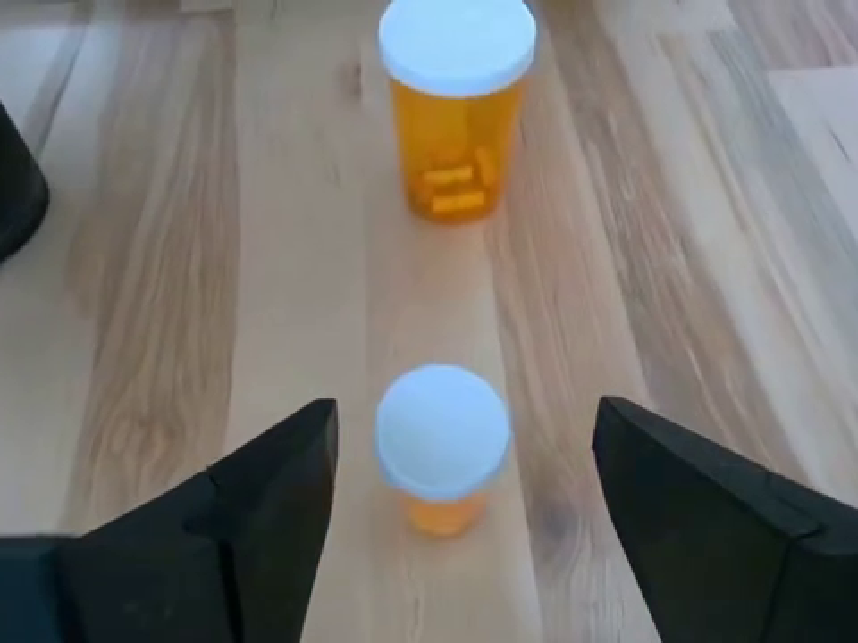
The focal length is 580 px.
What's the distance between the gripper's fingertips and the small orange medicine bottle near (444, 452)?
0.008 m

